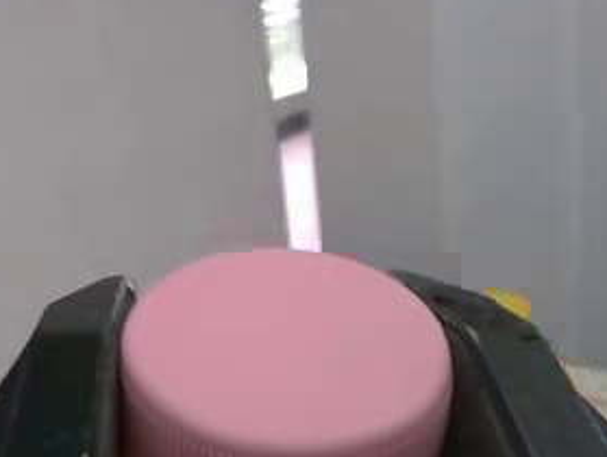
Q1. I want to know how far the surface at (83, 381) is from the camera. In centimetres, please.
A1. 7.0 cm

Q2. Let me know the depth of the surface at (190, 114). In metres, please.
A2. 0.847 m

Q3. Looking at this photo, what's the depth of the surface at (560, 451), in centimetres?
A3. 6.8 cm

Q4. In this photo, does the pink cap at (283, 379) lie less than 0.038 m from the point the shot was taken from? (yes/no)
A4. No

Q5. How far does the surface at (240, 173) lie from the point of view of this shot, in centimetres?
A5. 92.4 cm

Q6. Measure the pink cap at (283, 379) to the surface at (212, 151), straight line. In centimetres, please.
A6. 81.8 cm

